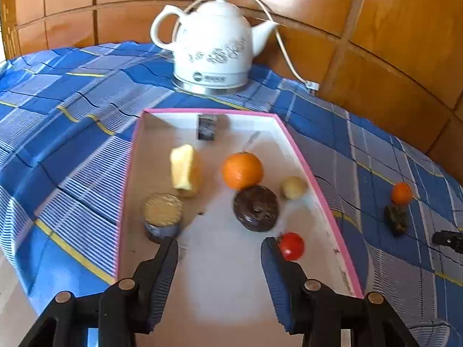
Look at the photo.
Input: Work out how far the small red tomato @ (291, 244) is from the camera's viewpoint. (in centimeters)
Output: About 17.4 centimeters
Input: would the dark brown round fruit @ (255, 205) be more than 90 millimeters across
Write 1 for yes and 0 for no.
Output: 0
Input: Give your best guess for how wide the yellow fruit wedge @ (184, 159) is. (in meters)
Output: About 0.028 meters
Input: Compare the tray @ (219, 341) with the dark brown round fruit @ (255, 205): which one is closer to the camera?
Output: The tray
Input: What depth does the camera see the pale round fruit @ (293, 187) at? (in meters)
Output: About 0.222 meters
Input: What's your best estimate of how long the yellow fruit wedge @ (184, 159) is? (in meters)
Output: About 0.051 meters
